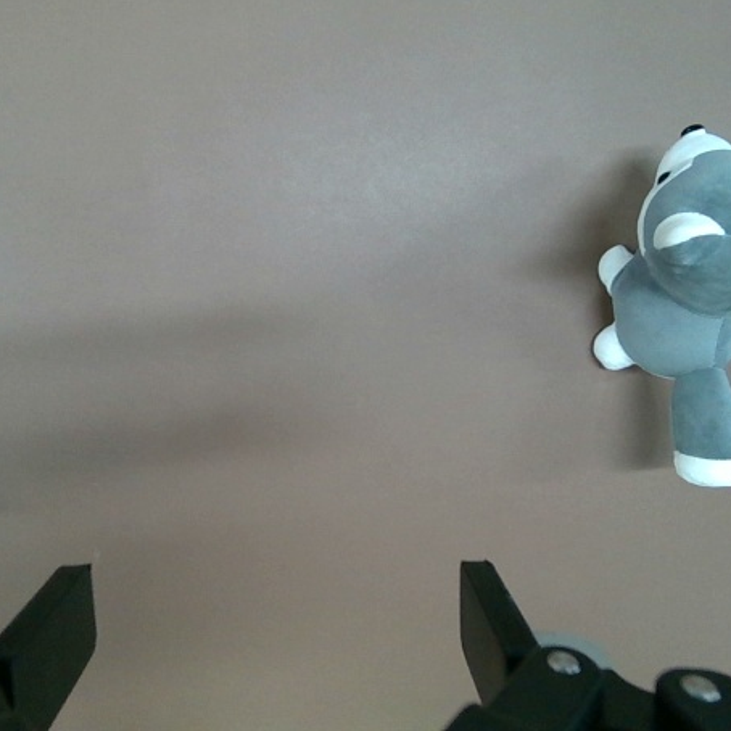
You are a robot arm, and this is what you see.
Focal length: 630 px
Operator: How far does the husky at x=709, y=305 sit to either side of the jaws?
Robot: 0.293 meters to the right, roughly.
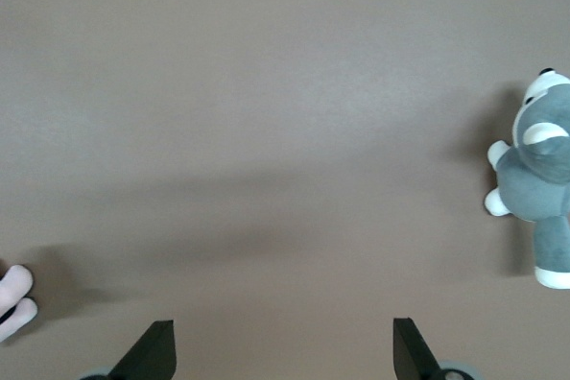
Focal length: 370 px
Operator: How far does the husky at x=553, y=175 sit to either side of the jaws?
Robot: 0.298 meters to the right, roughly.
